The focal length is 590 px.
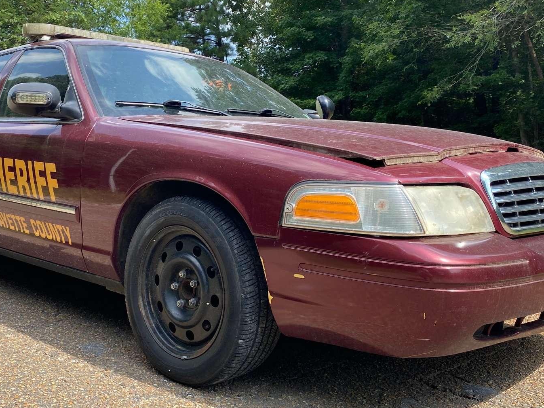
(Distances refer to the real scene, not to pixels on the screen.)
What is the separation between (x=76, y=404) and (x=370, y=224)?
133 cm

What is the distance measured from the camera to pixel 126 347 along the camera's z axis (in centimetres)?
293

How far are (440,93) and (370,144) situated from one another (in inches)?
681

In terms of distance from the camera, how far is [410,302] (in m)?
1.97

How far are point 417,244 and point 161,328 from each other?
1.23 m

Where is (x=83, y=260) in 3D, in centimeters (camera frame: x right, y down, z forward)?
(-97, 29, 298)

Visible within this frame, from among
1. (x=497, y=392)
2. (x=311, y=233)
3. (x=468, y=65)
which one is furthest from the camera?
(x=468, y=65)

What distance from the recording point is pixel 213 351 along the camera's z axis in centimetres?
236

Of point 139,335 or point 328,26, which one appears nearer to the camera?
point 139,335

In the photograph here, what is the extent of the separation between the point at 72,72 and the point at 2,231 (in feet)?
3.55

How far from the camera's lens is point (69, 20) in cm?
2562

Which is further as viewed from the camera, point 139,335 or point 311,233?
point 139,335

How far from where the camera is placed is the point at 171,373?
250 centimetres

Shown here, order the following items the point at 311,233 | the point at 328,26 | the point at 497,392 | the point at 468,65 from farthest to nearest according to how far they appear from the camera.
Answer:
the point at 328,26 > the point at 468,65 > the point at 497,392 > the point at 311,233

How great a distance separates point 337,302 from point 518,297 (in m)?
0.64

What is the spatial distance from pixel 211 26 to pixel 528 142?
21.1 meters

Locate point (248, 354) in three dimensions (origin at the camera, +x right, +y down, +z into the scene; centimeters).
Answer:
(-9, 59, 232)

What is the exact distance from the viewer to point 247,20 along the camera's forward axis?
3393cm

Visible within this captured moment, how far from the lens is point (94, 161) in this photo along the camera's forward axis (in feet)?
9.31

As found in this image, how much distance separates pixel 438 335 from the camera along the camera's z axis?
2.02 m

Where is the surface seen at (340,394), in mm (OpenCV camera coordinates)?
(285, 787, 2479)

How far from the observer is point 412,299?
77.4 inches

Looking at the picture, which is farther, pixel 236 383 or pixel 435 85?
pixel 435 85
